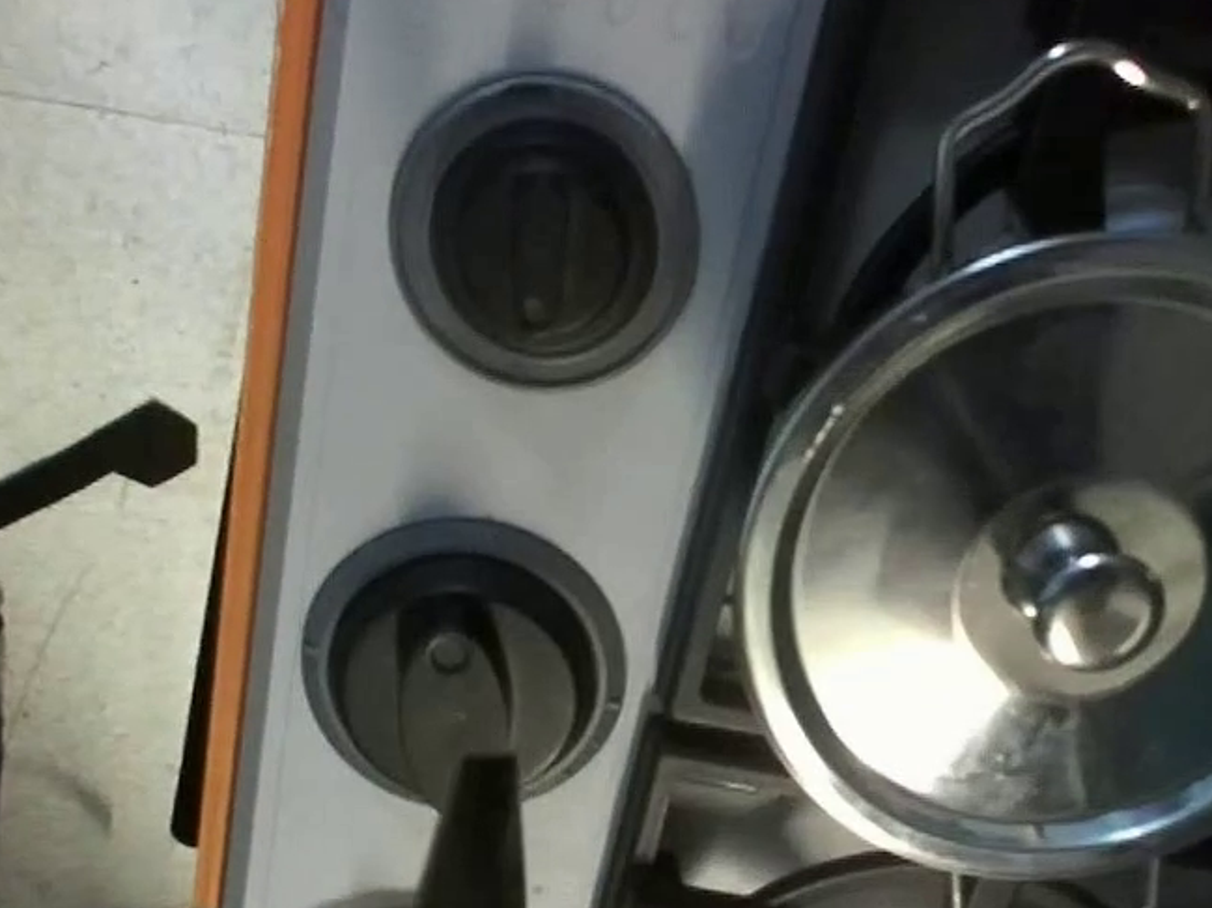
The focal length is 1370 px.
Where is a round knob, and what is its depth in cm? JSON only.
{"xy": [1084, 587], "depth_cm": 19.0}
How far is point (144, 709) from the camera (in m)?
1.020
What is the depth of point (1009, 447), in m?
0.194
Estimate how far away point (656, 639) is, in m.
0.257
